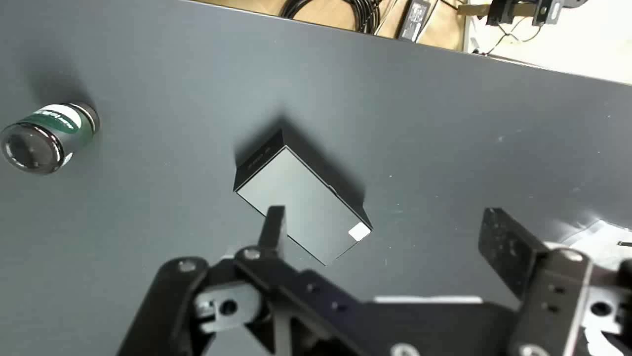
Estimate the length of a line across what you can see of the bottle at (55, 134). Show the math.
Real size ≈ 12.2 cm
Edges: (8, 161), (96, 113)
Size in pixels = √((96 − 8)² + (161 − 113)²) = 100 px
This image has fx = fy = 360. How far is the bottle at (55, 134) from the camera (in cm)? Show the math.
Depth = focal length × real size / size in pixels = 360 × 12.2 / 100 = 43.9 cm
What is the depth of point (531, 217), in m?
0.705
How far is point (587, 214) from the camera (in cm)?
72.1
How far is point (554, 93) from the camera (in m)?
0.591
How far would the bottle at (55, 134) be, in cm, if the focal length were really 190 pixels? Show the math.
Depth = focal length × real size / size in pixels = 190 × 12.2 / 100 = 23.2 cm
